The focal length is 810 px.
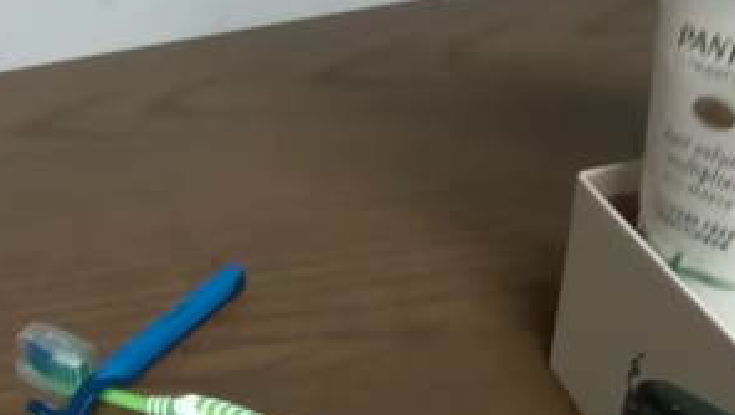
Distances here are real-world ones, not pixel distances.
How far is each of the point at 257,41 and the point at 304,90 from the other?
0.292 ft

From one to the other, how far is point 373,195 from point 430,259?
0.195 feet

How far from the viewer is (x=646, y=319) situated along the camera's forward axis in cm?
25.9

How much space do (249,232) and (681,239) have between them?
0.218 m

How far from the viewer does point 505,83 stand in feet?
1.751

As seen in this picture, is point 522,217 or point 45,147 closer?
point 522,217

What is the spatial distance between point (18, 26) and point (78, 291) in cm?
27.3

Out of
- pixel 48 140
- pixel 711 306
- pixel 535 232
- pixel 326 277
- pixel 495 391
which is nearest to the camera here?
pixel 711 306

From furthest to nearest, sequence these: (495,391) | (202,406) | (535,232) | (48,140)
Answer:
(48,140)
(535,232)
(495,391)
(202,406)

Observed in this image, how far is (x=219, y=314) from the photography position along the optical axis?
1.182 feet

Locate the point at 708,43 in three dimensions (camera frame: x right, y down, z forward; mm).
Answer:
(87, -44, 227)

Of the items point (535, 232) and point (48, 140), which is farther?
point (48, 140)

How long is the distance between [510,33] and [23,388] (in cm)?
41.7

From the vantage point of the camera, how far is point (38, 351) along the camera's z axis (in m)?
0.308

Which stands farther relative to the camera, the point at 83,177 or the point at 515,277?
the point at 83,177

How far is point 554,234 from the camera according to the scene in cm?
41.0

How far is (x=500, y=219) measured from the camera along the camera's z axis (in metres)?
0.419

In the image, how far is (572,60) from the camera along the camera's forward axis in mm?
558

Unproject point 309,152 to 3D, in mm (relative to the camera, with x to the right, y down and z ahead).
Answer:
(-35, -32, 469)

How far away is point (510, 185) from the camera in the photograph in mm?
443

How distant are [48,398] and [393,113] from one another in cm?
27.5

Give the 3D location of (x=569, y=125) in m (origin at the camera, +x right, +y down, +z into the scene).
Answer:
(0.113, -0.049, 0.492)

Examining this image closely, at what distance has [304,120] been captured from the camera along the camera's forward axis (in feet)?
1.635
